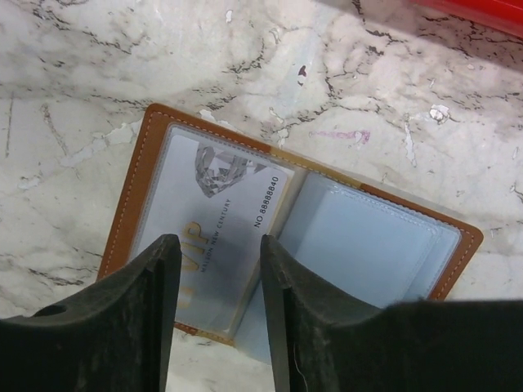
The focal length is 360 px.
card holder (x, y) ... (138, 184)
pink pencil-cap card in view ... false
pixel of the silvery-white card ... (222, 214)
